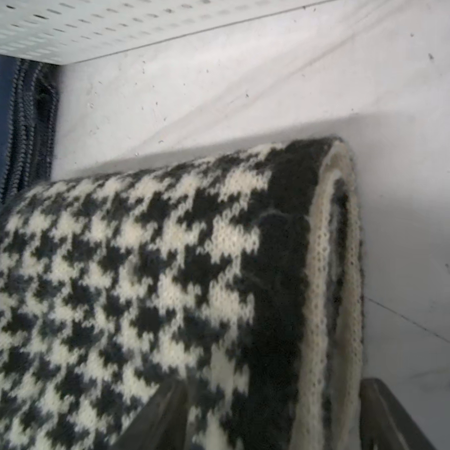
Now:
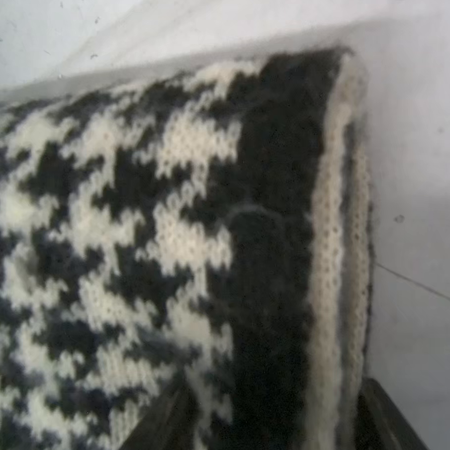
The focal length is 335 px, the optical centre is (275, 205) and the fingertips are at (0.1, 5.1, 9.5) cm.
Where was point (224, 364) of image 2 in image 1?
[246, 330]
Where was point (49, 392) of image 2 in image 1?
[137, 364]
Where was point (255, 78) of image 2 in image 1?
[282, 150]
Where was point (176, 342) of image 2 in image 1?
[209, 320]
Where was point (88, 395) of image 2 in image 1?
[154, 367]
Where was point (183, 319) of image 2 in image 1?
[219, 297]
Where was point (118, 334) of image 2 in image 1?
[172, 318]
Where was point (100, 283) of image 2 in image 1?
[170, 276]
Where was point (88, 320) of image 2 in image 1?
[159, 307]
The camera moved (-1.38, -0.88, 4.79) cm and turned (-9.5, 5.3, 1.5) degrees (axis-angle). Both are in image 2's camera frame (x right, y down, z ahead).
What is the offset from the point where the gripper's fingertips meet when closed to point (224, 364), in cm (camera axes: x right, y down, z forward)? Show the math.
Same point in image 1: (246, 330)
Lens distortion: small
With the camera's turn undone = (246, 330) rotated by (9.5, -5.3, -1.5) degrees = (219, 272)
Parallax in y = 272 - 364 = -92 px
Pixels from centre = 272 - 205 = 67 px
Depth = (focal length * move down - pixels from centre * move ahead) / parallax = (335 * (-0.88) - 67 * 4.79) / (-92) = (-294.8 - 320.93) / (-92) = -615.73 / (-92) = 6.7 cm
Right of the camera: about -1.0 cm
Down from the camera: about 3.0 cm
Offset = (right, down, depth) - fingertips = (-1.0, 3.0, 6.7) - (0.1, 5.1, 9.5) = (-1.1, -2.1, -2.8) cm
Is that point where the fingertips would close? no
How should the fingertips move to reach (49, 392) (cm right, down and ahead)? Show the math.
Same point in image 1: (137, 364)
Lens distortion: small
With the camera's turn undone = (137, 364) rotated by (9.5, -5.3, -1.5) degrees = (113, 309)
Parallax in y = 309 - 392 = -83 px
Pixels from centre = 309 - 205 = 104 px
Depth = (focal length * move down - pixels from centre * move ahead) / parallax = (335 * (-0.88) - 104 * 4.79) / (-83) = (-294.8 - 498.16) / (-83) = -792.96 / (-83) = 9.6 cm
Right of the camera: about -6.5 cm
Down from the camera: about 5.0 cm
Offset = (right, down, depth) - fingertips = (-6.5, 5.0, 9.6) - (0.1, 5.1, 9.5) = (-6.6, -0.1, 0.1) cm
Is that point where the fingertips would close? no
